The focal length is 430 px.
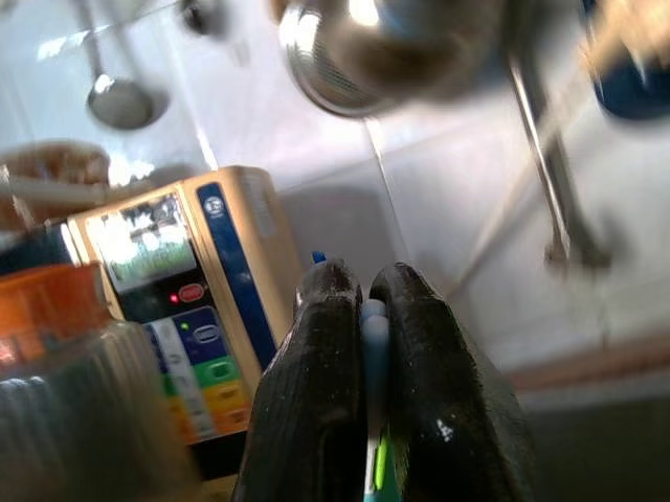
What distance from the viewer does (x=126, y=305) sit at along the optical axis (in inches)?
12.48

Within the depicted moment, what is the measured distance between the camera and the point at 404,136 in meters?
0.483

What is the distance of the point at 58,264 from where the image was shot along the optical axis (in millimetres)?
323

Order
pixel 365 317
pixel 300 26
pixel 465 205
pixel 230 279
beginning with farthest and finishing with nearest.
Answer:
pixel 465 205 > pixel 300 26 > pixel 230 279 > pixel 365 317

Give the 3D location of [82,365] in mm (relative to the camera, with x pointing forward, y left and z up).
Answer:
(218, 134, -59)

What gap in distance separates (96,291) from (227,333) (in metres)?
0.098

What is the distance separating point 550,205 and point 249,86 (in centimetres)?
36.6

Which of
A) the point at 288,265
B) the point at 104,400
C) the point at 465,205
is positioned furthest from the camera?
the point at 465,205

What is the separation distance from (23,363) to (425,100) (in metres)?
0.439

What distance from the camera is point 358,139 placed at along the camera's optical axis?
48.6 centimetres

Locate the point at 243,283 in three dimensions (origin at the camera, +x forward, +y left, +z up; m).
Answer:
(0.308, 0.070, -0.023)

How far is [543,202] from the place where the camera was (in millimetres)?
469

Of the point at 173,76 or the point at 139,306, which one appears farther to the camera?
the point at 173,76

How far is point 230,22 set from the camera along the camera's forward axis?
0.479 metres

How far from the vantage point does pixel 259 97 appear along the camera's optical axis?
48.7 cm

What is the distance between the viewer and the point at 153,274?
313mm

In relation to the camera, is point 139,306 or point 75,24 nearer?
point 139,306

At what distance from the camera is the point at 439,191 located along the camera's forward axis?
48.3 cm

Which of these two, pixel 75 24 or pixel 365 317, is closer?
pixel 365 317

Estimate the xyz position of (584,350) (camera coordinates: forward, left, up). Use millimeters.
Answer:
(483, -289, -115)

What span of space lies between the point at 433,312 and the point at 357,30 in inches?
14.50

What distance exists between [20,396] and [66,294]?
5.3 cm

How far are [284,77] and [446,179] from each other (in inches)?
8.77
